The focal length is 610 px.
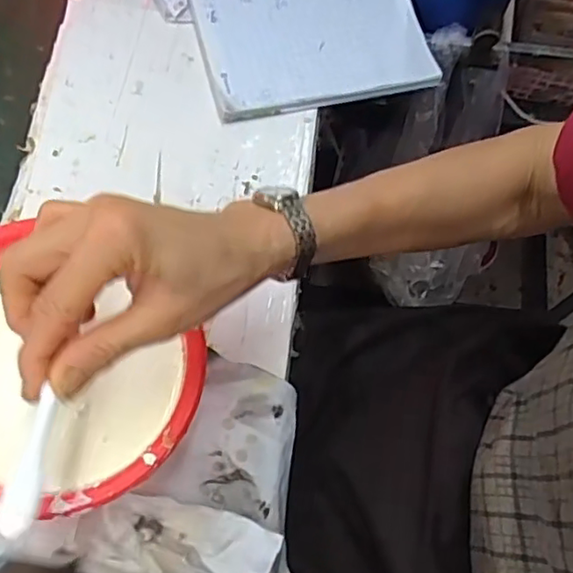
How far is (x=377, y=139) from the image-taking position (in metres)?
0.788

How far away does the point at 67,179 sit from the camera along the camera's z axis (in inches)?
20.11

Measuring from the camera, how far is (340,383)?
504 millimetres

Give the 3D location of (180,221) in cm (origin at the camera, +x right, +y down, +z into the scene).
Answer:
(-5.2, -3.0, 30.0)

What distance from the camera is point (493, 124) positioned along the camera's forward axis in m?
0.686

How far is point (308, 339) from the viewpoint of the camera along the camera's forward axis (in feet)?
1.725

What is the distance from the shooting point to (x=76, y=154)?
0.520 meters

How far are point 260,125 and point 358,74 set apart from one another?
104 millimetres

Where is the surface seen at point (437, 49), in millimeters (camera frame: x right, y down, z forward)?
(142, -220, 604)

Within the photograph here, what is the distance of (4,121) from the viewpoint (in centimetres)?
56.5

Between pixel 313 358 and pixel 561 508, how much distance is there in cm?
26.3

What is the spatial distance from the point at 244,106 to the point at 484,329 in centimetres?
27.7

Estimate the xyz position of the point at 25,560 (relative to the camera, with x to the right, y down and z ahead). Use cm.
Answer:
(-11.3, 12.0, 25.2)

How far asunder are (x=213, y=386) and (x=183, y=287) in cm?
16.5

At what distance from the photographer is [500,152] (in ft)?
1.315

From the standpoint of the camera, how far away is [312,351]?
0.520 m
